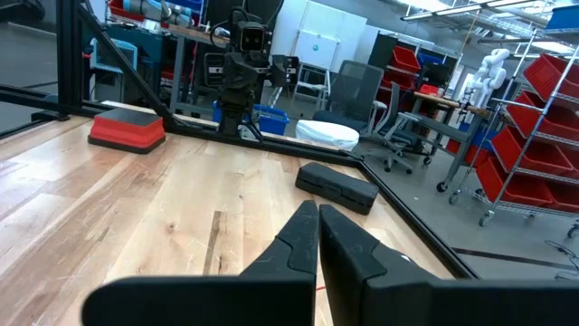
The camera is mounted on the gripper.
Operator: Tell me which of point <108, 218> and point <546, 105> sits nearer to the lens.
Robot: point <108, 218>
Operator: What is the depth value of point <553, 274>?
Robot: 2.19 metres
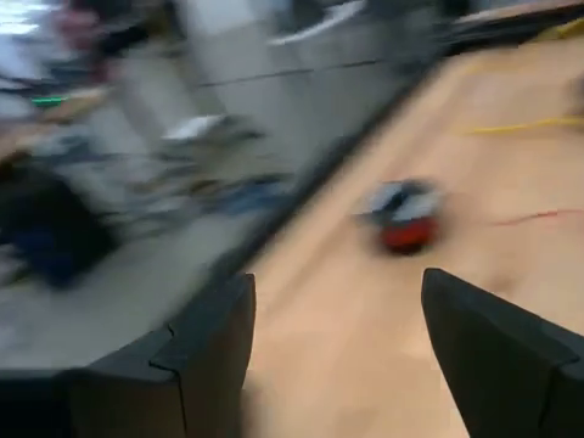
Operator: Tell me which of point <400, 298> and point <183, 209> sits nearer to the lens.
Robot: point <400, 298>
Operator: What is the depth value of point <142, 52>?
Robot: 2.48 metres
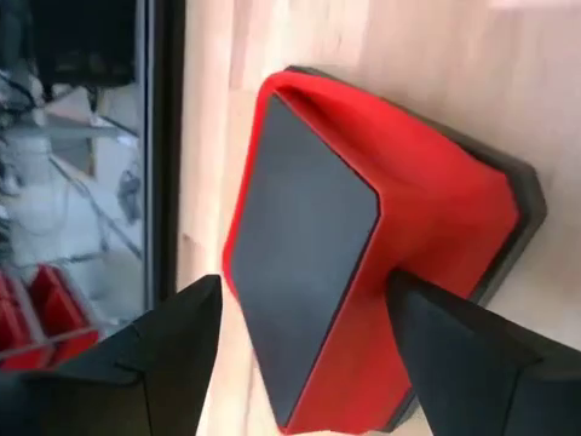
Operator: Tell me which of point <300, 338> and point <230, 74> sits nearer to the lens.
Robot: point <300, 338>
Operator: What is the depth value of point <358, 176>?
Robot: 0.10 metres
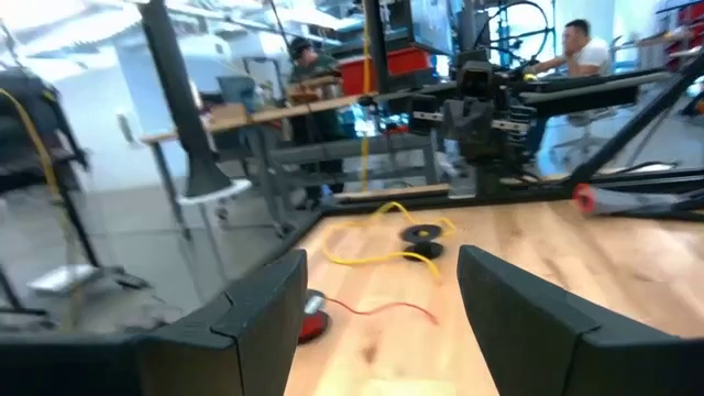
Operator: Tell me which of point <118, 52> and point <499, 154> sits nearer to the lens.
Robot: point <499, 154>
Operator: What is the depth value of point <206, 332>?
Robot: 0.06 metres
